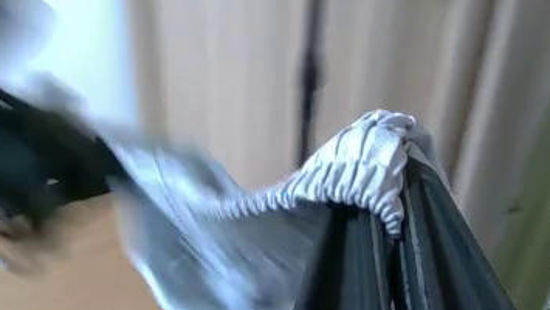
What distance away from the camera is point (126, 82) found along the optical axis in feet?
4.49

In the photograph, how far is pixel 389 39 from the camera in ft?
2.08

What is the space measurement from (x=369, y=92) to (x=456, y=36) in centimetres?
14.4

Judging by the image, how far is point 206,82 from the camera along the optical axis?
44.56 inches

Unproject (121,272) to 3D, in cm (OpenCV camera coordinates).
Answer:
(-43.9, 34.4, 150.3)

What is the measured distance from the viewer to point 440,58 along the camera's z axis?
61.8 centimetres

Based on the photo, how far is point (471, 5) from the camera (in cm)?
58.3

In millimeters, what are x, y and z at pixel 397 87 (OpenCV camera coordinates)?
(161, -88, 647)

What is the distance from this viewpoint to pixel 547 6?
0.49 m

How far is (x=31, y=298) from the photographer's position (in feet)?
4.66

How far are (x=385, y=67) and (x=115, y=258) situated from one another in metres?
1.18

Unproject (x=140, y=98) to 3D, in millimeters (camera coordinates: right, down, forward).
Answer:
(-337, -141, 1354)

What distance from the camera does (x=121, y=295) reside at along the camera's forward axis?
1.42 m

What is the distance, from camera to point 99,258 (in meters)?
1.56
